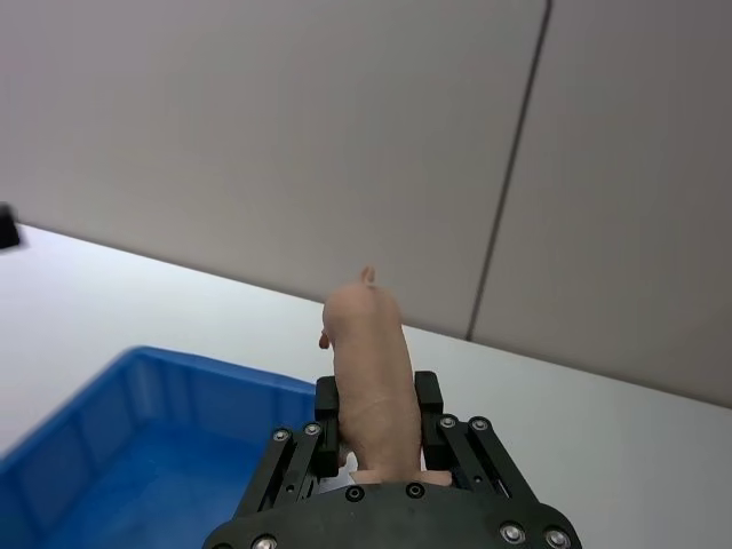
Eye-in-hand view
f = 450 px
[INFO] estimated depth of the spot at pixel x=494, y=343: 0.534 m.
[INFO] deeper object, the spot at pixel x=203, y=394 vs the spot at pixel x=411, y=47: The spot at pixel x=411, y=47.
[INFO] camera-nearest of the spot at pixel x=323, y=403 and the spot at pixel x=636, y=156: The spot at pixel x=323, y=403.
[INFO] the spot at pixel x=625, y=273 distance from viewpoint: 0.452 m.
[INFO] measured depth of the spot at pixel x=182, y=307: 0.541 m.
